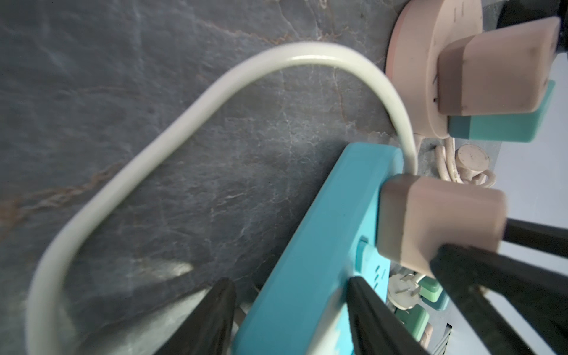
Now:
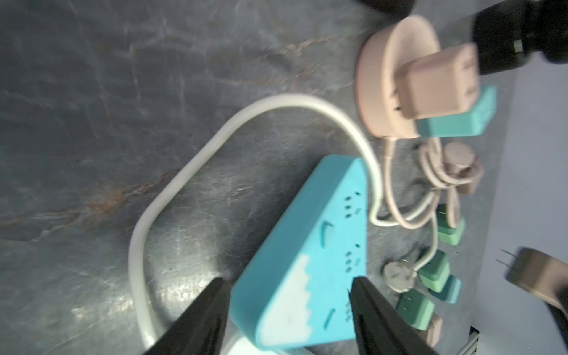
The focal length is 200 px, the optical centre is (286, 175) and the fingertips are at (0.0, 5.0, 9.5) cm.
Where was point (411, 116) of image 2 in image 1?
[449, 112]
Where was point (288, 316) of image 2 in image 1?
out of view
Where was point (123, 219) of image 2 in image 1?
[19, 251]
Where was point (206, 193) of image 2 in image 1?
[177, 204]
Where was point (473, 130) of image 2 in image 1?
[534, 134]
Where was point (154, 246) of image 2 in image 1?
[86, 288]
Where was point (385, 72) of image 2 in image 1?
[431, 49]
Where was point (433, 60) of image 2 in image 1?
[505, 37]
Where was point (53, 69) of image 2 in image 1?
out of view
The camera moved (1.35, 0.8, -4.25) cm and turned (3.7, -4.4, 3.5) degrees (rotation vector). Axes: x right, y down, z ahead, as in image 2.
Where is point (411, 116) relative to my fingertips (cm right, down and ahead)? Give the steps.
Same point in image 1: (449, 112)
Lens distortion: small
With the camera's turn undone = (449, 112) rotated by (-3.7, 4.4, -3.5) degrees = (468, 111)
Shift in x = 468 - 411 = 57 px
Pixels from centre = 468 - 286 = 182 px
Depth = (focal length · move right - pixels from centre · move ahead) / shift = (200 · 1.35 - 182 · (-4.25)) / 57 = (270 - (-773.5)) / 57 = 1043.5 / 57 = 18.3 cm
Right of the camera ≈ 11.5 cm
Down from the camera ≈ -5.0 cm
Offset = (right, down, depth) - fingertips = (11.5, -5.0, 18.3) - (0.0, 5.0, 9.5) = (11.5, -10.0, 8.8) cm
If I closed now, would that point be between the fingertips? no
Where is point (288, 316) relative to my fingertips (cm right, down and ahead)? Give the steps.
Same point in image 1: out of view, so can't triangulate
Depth by eye ≈ 11.5 cm
Right of the camera ≈ 0.2 cm
Down from the camera ≈ 7.7 cm
Offset = (right, down, depth) - fingertips = (0.2, 7.7, 11.5) - (0.0, 5.0, 9.5) = (0.2, 2.7, 2.0) cm
If I closed now, would that point be between the fingertips? no
